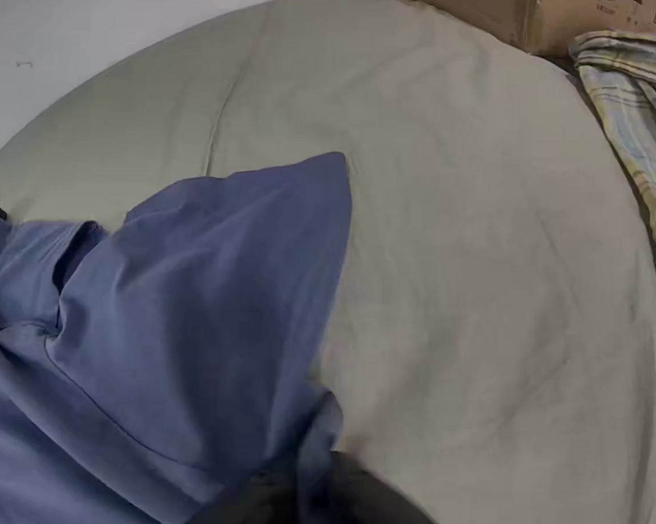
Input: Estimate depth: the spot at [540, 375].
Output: Its depth is about 0.128 m.
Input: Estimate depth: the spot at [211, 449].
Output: Its depth is about 0.125 m.
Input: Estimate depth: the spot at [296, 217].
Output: Its depth is about 0.196 m.
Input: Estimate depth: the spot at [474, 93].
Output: Its depth is about 0.267 m.
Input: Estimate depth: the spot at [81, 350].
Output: Its depth is about 0.162 m.
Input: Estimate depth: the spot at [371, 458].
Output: Its depth is about 0.118 m.
